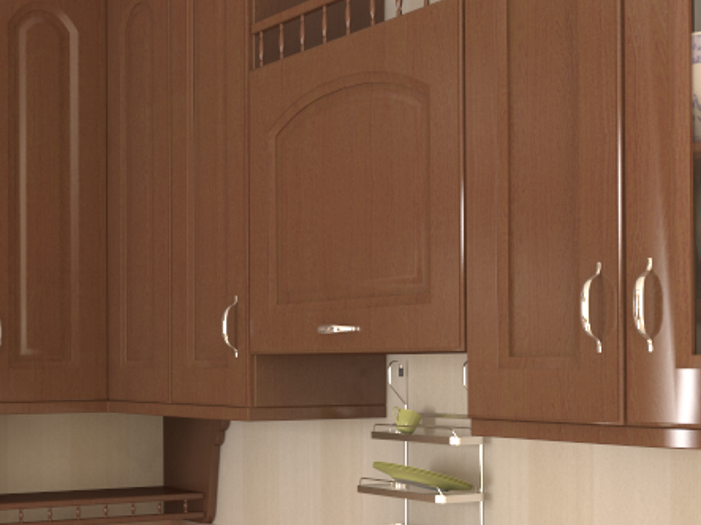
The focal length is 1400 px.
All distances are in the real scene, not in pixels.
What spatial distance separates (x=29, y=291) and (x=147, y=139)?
0.41 metres

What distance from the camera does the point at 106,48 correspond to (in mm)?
3060

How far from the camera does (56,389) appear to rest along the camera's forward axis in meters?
2.92

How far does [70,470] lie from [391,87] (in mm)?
1491

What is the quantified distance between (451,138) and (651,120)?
37 cm

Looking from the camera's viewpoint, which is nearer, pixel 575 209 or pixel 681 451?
pixel 575 209

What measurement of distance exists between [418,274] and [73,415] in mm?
1422

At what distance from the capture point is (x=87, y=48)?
3.02 m

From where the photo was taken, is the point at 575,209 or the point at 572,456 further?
the point at 572,456

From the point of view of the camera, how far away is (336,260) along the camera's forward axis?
2285 mm

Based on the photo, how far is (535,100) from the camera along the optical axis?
1.92 metres

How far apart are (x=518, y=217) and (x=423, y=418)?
731 millimetres

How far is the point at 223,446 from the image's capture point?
3.18 m

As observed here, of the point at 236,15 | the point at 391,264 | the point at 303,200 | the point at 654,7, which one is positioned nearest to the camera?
the point at 654,7

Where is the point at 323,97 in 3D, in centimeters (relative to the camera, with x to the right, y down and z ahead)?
(-5, -27, 234)

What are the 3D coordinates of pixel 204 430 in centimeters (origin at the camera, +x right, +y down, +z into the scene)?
(-34, 39, 321)

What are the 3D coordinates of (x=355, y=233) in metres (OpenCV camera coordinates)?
(0.01, -0.05, 2.24)

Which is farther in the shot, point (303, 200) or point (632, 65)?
point (303, 200)

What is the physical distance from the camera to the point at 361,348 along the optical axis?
221 cm

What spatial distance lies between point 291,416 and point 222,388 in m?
0.14

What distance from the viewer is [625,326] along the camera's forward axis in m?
1.76

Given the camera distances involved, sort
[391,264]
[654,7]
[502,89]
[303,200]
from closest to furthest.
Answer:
[654,7] < [502,89] < [391,264] < [303,200]

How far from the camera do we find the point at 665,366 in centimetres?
170
